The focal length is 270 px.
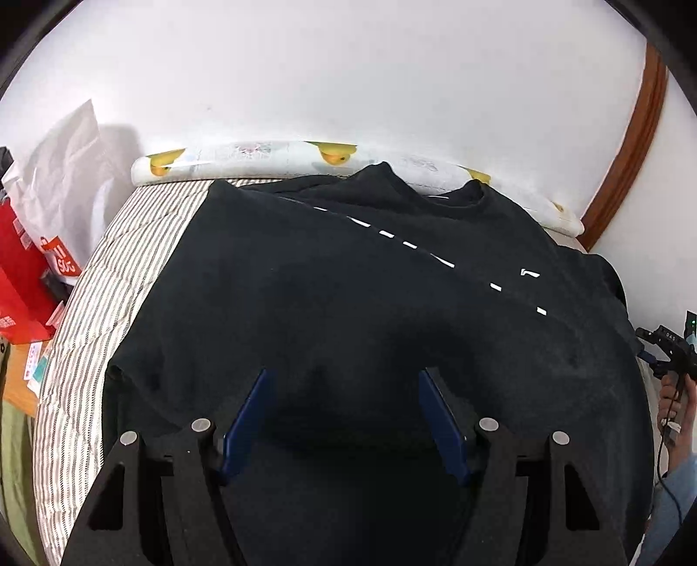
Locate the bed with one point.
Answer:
[100, 314]

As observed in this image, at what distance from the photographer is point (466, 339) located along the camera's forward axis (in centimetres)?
19.4

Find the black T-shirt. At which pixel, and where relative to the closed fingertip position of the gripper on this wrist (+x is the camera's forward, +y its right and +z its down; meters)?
[349,283], offset (0.076, 0.003, -0.049)

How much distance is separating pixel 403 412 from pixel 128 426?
17.7 centimetres

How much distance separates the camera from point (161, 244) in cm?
22.4

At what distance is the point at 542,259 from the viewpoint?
0.954 ft

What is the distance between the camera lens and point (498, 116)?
30.6cm

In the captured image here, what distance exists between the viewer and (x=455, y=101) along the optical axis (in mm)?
293

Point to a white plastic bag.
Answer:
(65, 174)

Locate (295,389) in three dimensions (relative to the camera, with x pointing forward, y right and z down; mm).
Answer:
(152, -29, 51)

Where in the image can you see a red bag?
(18, 279)

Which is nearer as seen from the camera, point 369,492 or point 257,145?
point 369,492

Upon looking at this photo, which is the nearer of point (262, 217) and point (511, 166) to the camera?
point (262, 217)

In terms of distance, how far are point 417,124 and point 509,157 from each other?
192 mm

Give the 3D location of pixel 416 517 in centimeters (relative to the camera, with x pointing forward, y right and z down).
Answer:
(11.8, 4.2, 12.7)

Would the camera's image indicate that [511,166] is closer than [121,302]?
No

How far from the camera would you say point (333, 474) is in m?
0.129

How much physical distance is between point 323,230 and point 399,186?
13.0 cm

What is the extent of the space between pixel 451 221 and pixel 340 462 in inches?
11.11

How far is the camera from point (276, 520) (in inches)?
4.20

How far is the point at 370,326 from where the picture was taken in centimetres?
18.7
